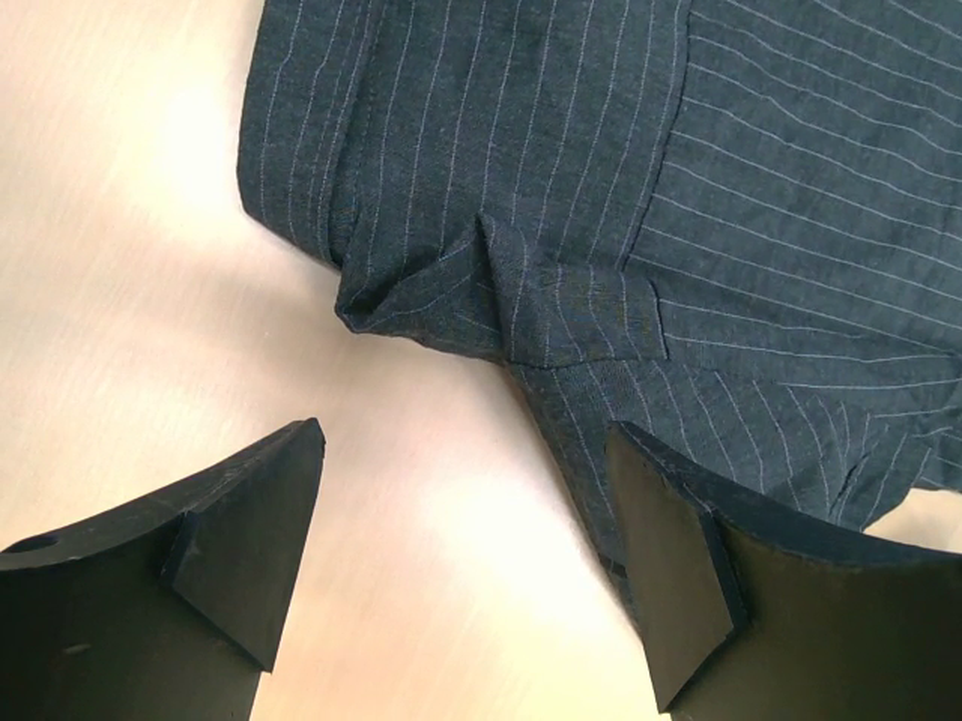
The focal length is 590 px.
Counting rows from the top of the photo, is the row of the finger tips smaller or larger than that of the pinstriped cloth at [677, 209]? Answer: Larger
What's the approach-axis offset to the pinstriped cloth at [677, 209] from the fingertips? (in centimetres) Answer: Approximately 10 cm
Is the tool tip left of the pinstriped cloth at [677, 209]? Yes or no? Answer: Yes
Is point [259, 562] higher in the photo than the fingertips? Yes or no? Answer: No
